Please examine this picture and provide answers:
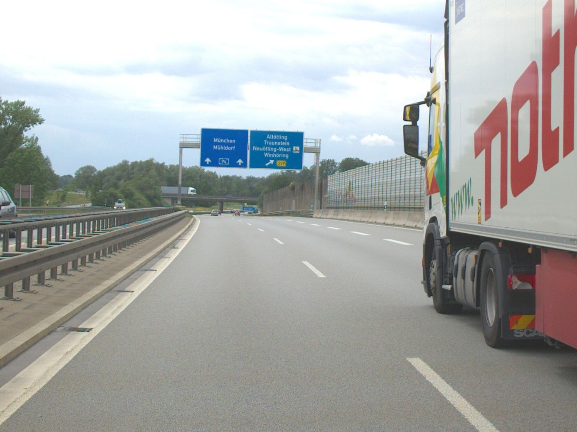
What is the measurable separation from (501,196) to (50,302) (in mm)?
7067

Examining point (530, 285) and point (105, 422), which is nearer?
point (105, 422)

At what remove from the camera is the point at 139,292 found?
2084cm

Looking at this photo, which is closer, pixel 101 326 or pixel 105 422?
pixel 105 422

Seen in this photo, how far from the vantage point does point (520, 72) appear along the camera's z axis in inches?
447

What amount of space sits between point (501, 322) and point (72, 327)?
16.4ft

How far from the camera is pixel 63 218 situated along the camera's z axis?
30543 mm

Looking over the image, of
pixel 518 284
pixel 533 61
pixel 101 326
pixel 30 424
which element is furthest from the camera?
pixel 101 326

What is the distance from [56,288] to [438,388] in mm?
9793

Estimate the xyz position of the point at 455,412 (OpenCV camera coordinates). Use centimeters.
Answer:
(121, 142, 928)

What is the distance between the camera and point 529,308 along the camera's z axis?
11885 millimetres

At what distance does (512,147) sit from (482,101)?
1.63 metres

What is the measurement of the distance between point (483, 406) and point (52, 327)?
615cm

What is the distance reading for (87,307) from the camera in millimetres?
16895

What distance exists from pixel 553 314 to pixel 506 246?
1.16m

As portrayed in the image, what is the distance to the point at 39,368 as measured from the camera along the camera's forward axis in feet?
38.1

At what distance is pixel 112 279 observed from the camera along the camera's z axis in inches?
883

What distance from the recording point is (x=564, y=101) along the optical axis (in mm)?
9834

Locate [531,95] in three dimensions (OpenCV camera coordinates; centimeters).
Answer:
(209, -103, 1100)

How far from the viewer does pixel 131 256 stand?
97.9ft

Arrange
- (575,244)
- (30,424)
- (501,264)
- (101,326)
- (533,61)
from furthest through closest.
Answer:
(101,326)
(501,264)
(533,61)
(575,244)
(30,424)

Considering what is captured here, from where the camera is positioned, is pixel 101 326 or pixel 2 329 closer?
pixel 2 329

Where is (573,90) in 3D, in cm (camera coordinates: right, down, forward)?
(213, -93, 955)
